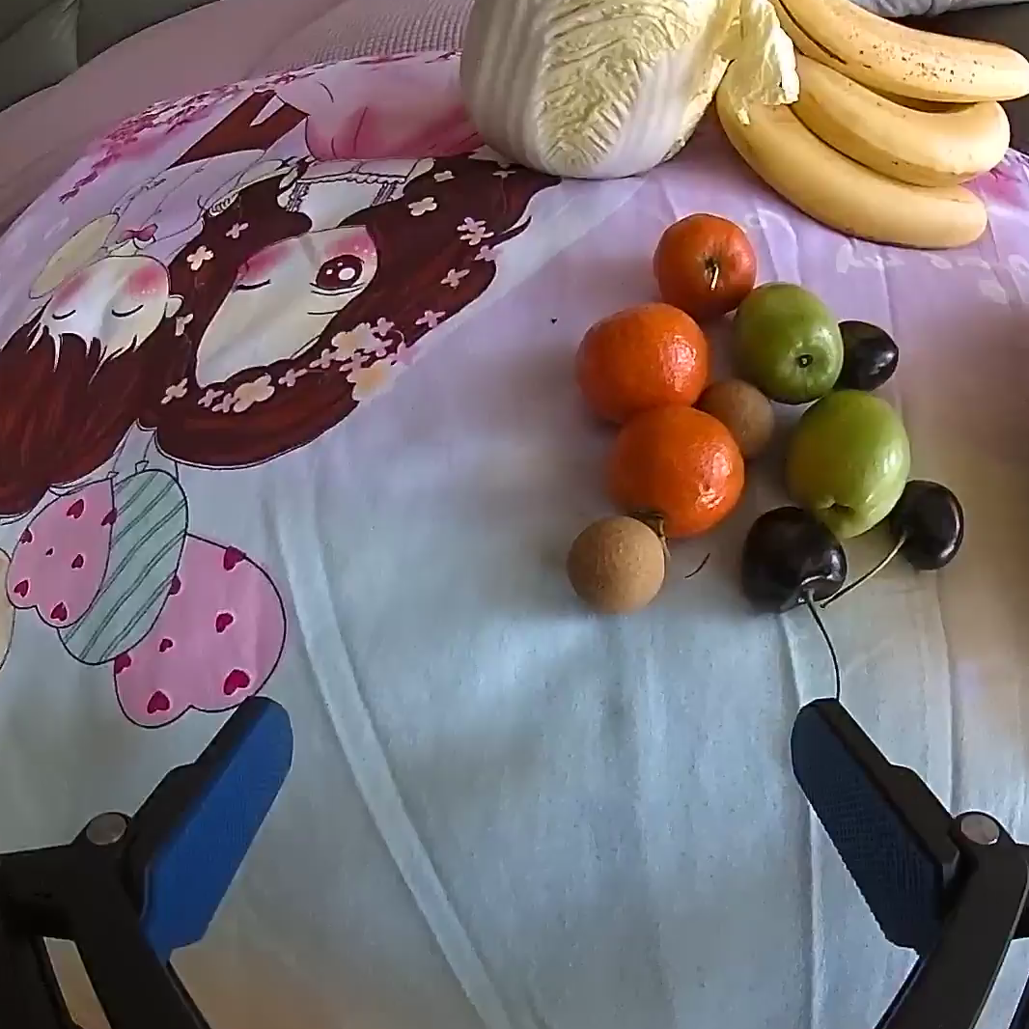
Q1. For my lab report, what is the width of the small round brown fruit seen at (618, 564) (cm)?
A1. 2.6 cm, roughly.

